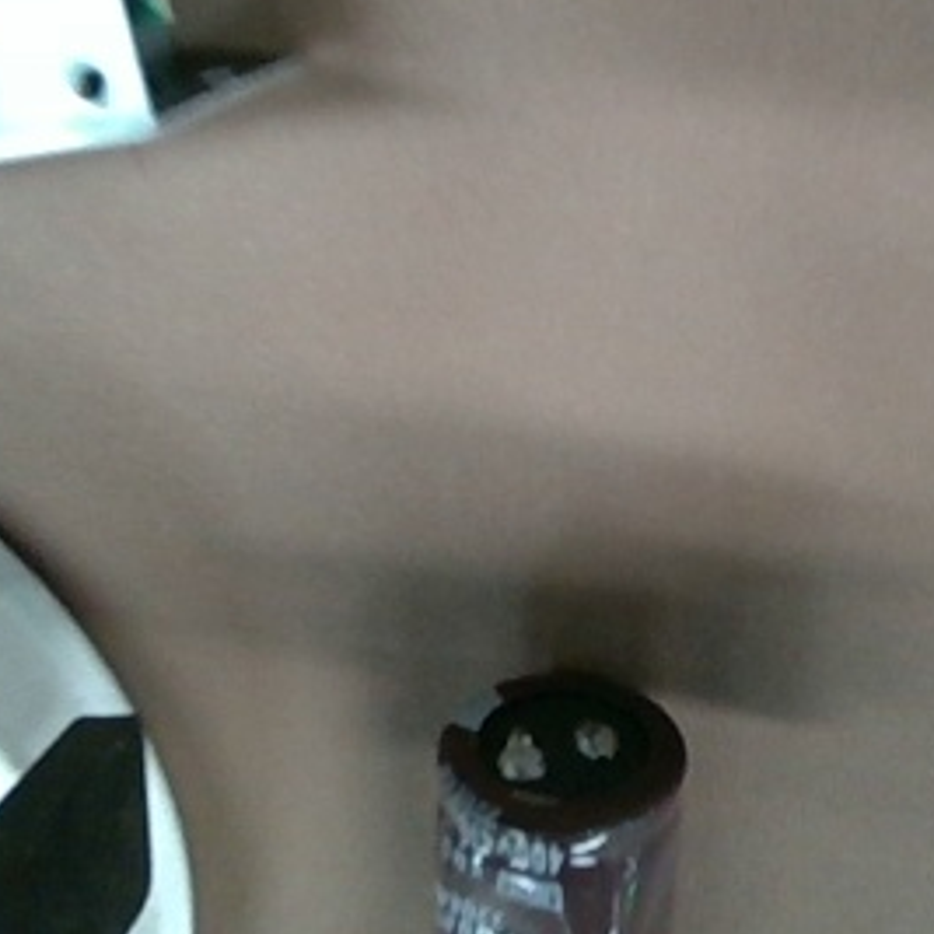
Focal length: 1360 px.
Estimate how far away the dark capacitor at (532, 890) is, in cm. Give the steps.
Actual span ~ 2.8 cm
Endpoints: (435, 890), (673, 890)
Apparent span = 673 - 435 = 238 px
Depth = focal length * actual span / apparent span = 1360 * 2.8 / 238 = 16.0 cm
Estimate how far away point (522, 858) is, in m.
0.151
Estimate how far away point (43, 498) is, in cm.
17.8
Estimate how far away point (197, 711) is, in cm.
18.6
